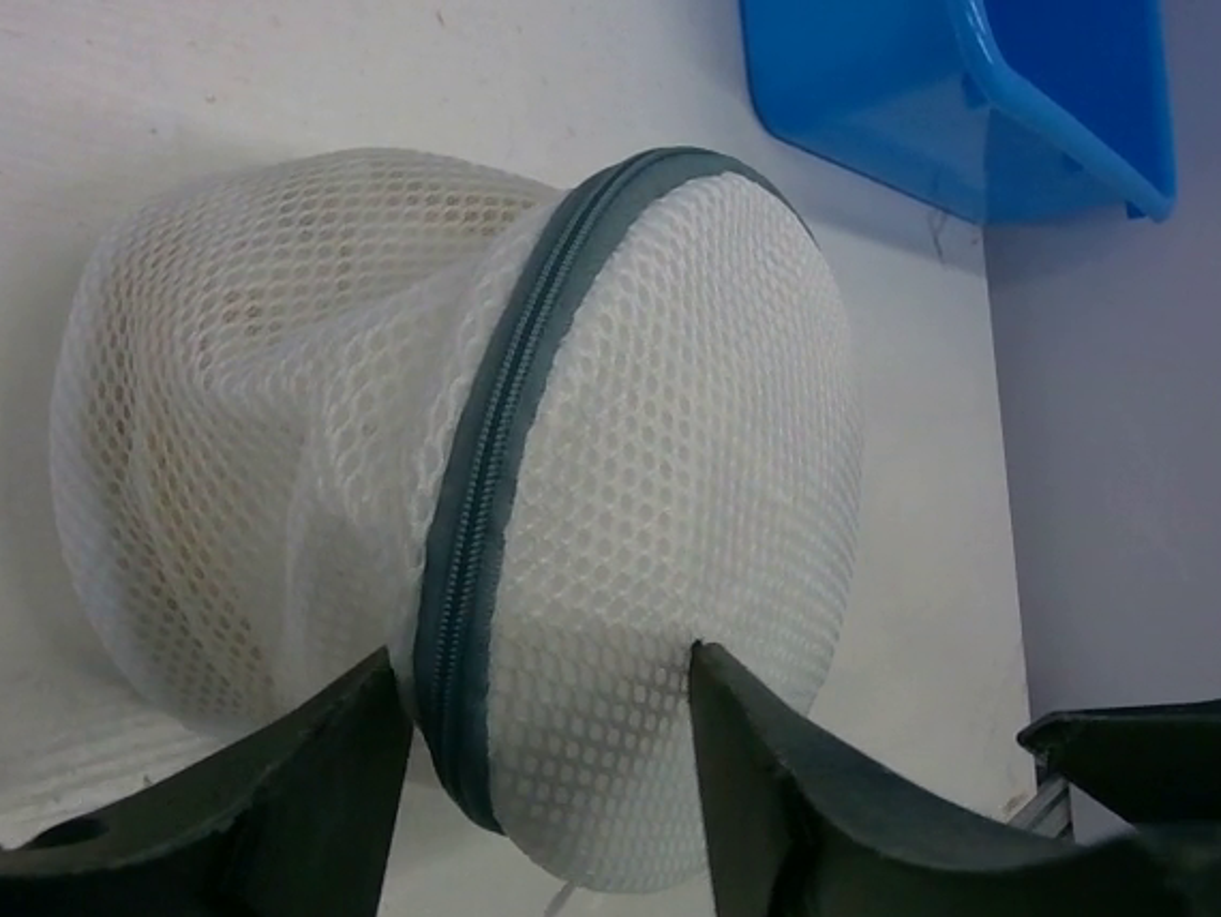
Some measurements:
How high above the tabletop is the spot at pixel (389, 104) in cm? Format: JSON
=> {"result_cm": 0.0}
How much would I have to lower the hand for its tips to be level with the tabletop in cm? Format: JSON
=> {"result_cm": 12.7}
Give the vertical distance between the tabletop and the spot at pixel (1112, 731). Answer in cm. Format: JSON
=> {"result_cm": 18.0}
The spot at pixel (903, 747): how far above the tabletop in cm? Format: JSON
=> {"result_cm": 0.0}
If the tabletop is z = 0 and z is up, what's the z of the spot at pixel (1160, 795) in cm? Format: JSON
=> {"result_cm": 18.6}
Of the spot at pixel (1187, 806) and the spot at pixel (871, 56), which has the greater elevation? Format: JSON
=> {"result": "spot at pixel (1187, 806)"}
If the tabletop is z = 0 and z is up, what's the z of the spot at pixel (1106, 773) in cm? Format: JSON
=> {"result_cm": 17.6}
